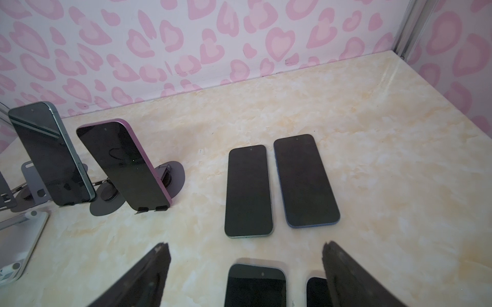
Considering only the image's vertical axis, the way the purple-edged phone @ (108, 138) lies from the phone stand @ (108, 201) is up.
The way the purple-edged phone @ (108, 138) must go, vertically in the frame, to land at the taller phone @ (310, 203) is down.
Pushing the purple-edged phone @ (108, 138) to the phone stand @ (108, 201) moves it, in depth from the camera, farther
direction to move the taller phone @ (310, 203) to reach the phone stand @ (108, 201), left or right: left
